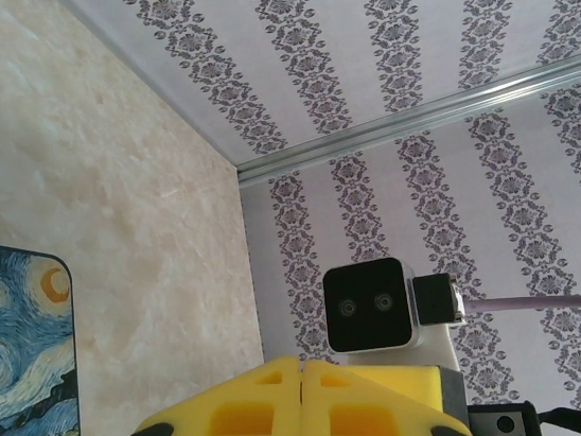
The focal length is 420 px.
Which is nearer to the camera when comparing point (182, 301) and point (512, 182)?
point (182, 301)

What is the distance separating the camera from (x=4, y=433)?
185mm

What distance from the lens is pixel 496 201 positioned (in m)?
0.716

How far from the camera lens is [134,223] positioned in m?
0.451

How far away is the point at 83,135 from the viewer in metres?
0.411

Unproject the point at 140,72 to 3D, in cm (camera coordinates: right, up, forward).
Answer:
(-20.0, 19.4, 56.4)

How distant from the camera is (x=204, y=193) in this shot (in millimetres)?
641

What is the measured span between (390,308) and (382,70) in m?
0.584

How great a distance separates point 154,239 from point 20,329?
0.901 ft

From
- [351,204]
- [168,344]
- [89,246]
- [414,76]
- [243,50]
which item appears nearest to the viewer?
[89,246]

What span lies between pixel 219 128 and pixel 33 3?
1.221 feet

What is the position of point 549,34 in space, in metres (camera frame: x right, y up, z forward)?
(0.421, 0.298, 0.670)

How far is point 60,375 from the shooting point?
0.221 m

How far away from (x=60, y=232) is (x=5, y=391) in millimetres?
182

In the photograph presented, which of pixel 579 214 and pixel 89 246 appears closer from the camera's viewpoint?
pixel 89 246

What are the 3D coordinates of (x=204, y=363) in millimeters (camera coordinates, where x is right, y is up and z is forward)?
(-105, -177, 504)

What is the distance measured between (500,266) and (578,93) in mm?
342

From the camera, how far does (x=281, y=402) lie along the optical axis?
7.0cm

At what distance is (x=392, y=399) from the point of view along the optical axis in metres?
0.071

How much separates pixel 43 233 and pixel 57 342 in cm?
13.9

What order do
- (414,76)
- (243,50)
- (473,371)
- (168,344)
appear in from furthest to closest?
(414,76), (473,371), (243,50), (168,344)

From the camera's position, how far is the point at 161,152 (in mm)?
552

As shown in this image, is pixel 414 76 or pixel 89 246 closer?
pixel 89 246
